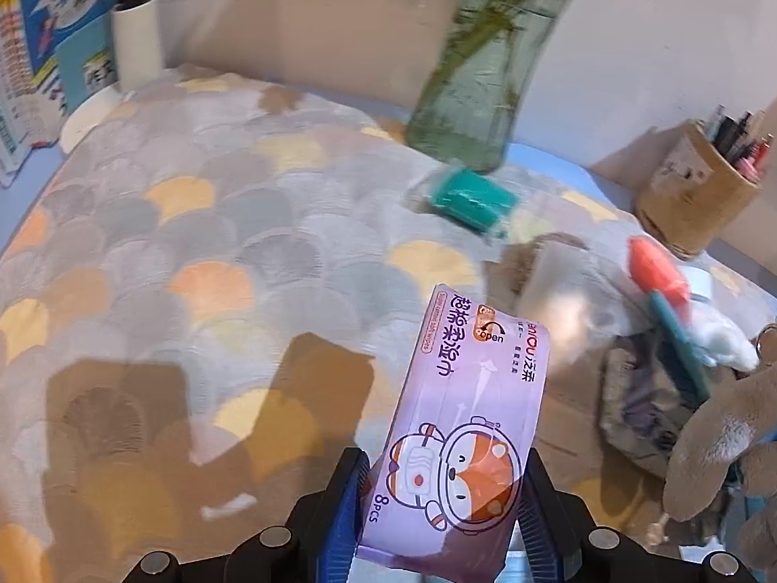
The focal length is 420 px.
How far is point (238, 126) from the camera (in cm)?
28.0
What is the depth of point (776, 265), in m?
0.45
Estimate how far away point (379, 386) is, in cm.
22.9
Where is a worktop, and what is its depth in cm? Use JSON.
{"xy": [124, 251], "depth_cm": 21.3}
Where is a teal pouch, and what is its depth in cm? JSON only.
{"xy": [469, 201], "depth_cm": 28.1}
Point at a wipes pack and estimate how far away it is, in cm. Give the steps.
Pixel: (461, 433)
Edge pixels: (392, 418), (527, 461)
Span in pixels = √((527 − 392)² + (461 − 418)²) = 142 px
Physical span ≈ 4.0 cm
Depth = focal length × physical span / span in pixels = 420 × 4.0 / 142 = 11.8 cm
